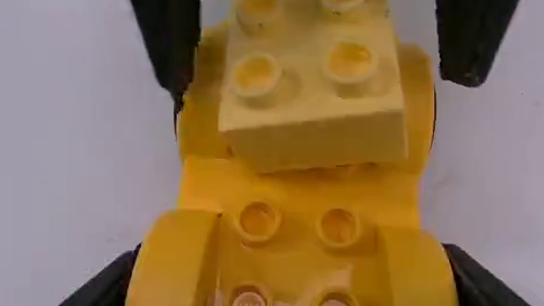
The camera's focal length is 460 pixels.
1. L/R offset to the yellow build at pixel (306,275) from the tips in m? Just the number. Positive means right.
0.002
